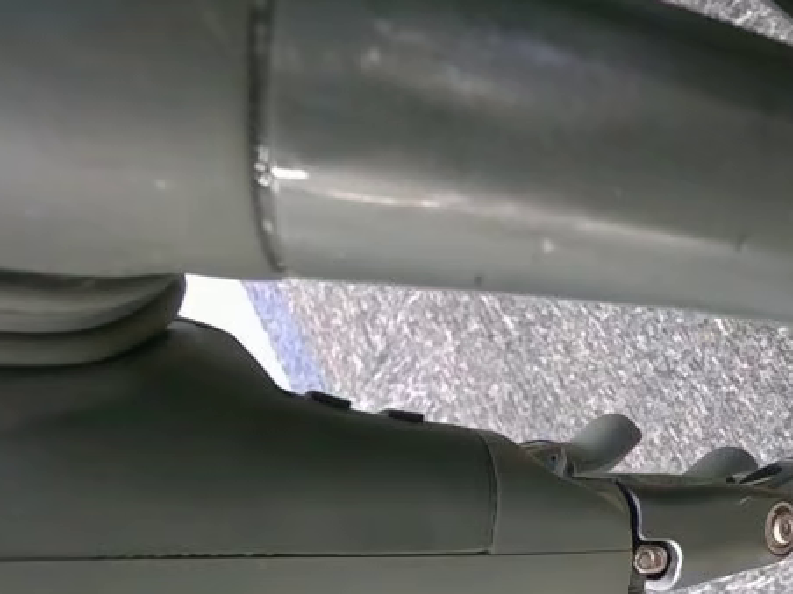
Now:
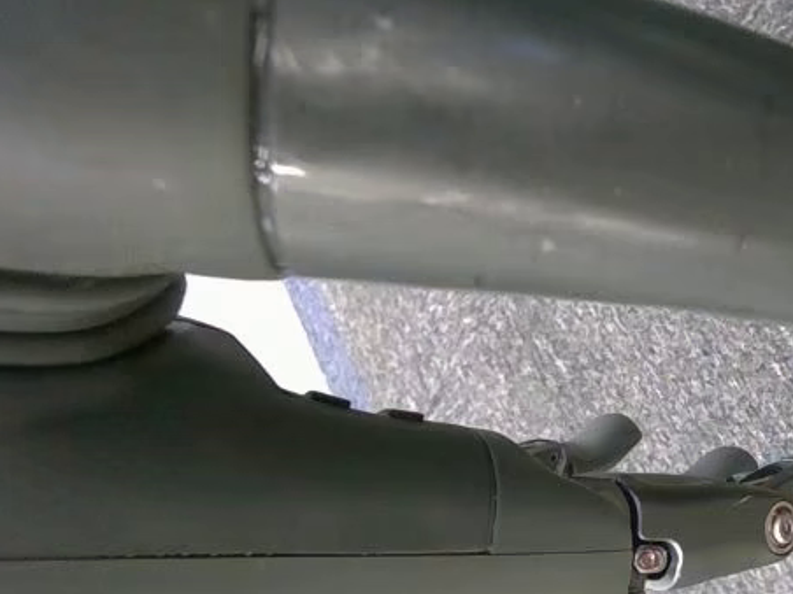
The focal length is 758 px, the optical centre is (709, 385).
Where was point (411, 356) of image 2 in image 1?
[355, 314]
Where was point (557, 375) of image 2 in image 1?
[503, 332]
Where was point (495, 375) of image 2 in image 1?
[441, 333]
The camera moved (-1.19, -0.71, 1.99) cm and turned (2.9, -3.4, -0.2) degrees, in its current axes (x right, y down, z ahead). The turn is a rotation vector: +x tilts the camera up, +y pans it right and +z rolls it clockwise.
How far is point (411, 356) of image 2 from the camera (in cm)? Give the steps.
Match in image 1: (355, 314)
Lens distortion: small
With the camera's turn undone = (355, 314) rotated by (-2.9, 3.4, 0.2) degrees = (410, 353)
Parallax in y = 353 - 356 = -3 px, too small to triangulate
Depth by eye: about 123.7 cm
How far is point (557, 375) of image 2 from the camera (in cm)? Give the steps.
Match in image 1: (503, 332)
Lens distortion: small
With the camera's turn undone = (503, 332) rotated by (-2.9, 3.4, 0.2) degrees = (551, 370)
Parallax in x = 551 - 557 = -6 px, too small to triangulate
Depth by eye: about 101.7 cm
